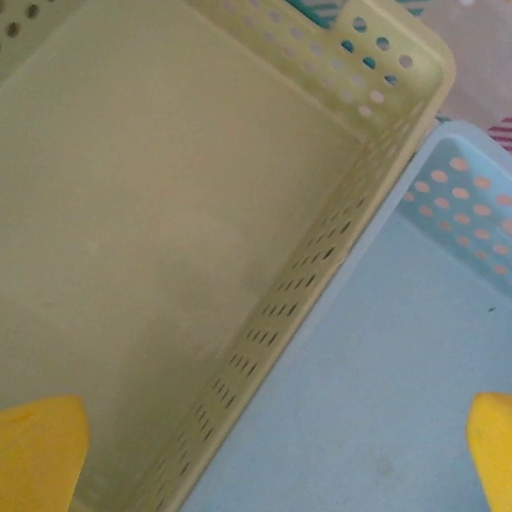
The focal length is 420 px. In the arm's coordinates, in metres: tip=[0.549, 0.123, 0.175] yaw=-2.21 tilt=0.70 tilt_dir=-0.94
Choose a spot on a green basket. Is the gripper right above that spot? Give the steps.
Green basket: pixel (130, 213)
Going straight down, the gripper lands at: (225, 383)
Gap right in the picture: about -0.048 m
Gap up in the picture: about 0.089 m
Picture right, in the arm's axes = (cos(yaw), sin(yaw)) = (cos(-2.21), sin(-2.21)) = (-0.597, -0.803)
Picture up, in the arm's axes = (-sin(yaw), cos(yaw)) = (0.803, -0.597)
Move = gap right * picture right + gap up * picture up = -0.048 * (-0.597, -0.803) + 0.089 * (0.803, -0.597) = (0.100, -0.015) m
Goal = tip + move = (0.549, 0.123) + (0.100, -0.015) = (0.649, 0.108) m
Distance to move = sqrt(0.100^2 + (-0.015)^2) = 0.101 m
Lined up (within 0.02 m)? 0.101 >= 0.02, so no
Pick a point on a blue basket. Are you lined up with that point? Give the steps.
Blue basket: pixel (386, 373)
Going straight down, the gripper lands at: (225, 383)
Gap right in the picture: about 0.103 m
Gap up in the picture: about -0.002 m
Picture right, in the arm's axes = (cos(yaw), sin(yaw)) = (cos(-2.21), sin(-2.21)) = (-0.597, -0.803)
Picture up, in the arm's axes = (-sin(yaw), cos(yaw)) = (0.803, -0.597)
Move = gap right * picture right + gap up * picture up = 0.103 * (-0.597, -0.803) + (-0.002) * (0.803, -0.597) = (-0.063, -0.082) m
Goal = tip + move = (0.549, 0.123) + (-0.063, -0.082) = (0.486, 0.041) m
Distance to move = sqrt((-0.063)^2 + (-0.082)^2) = 0.103 m
Lined up (within 0.02 m)? 0.103 >= 0.02, so no
